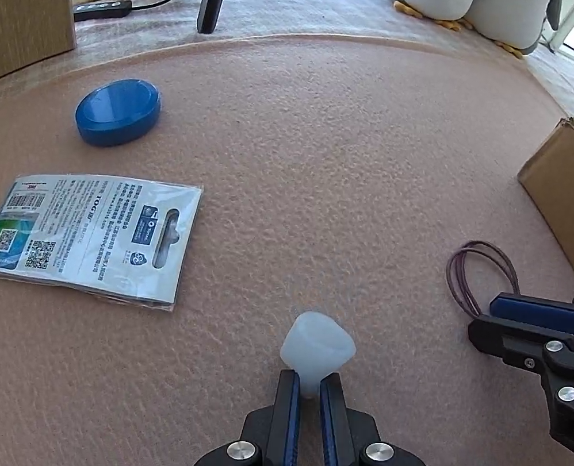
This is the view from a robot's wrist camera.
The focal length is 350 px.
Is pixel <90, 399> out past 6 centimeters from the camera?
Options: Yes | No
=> Yes
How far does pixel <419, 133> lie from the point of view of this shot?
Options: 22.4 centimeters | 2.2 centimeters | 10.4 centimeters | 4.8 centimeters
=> 22.4 centimeters
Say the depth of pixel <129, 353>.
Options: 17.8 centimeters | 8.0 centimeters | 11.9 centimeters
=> 11.9 centimeters
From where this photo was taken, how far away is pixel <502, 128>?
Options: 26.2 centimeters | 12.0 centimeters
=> 26.2 centimeters
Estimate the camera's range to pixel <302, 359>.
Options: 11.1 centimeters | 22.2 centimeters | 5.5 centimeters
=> 11.1 centimeters
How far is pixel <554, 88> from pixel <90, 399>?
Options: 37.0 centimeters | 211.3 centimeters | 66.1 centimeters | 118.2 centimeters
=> 66.1 centimeters
